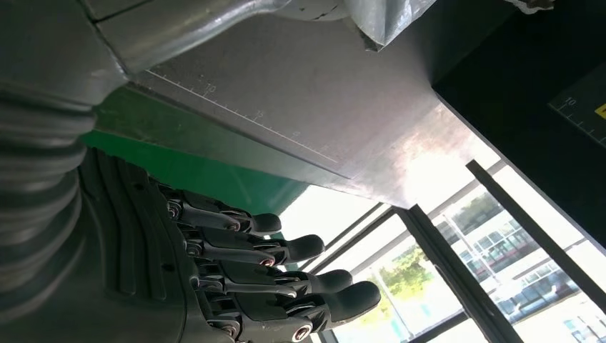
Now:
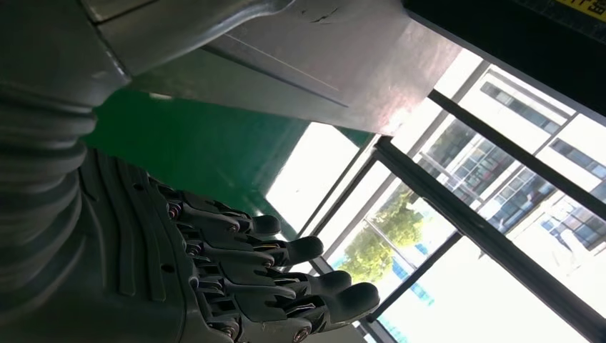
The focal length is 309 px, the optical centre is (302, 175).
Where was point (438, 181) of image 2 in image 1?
[453, 251]
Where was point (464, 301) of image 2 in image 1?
out of view
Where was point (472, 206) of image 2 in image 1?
[486, 284]
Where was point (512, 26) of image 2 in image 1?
[559, 143]
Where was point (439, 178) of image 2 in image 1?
[456, 246]
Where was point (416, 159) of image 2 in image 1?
[436, 221]
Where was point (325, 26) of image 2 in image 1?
[327, 98]
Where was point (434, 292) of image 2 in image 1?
out of view
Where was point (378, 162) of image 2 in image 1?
[396, 215]
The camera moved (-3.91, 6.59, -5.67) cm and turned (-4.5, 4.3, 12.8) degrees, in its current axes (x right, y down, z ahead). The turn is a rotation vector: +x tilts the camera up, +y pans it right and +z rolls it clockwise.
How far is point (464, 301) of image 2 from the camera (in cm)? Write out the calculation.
Match in image 1: out of view, so can't triangulate
Depth ~ 233.9 cm
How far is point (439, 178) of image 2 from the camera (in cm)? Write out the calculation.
Match in image 1: (456, 246)
Lens distortion: small
Without the rotation = (456, 246) rotated by (4.5, -4.3, -12.8) degrees = (435, 187)
Parallax in y = 187 - 178 = 9 px, too small to triangulate
Depth ~ 252.5 cm
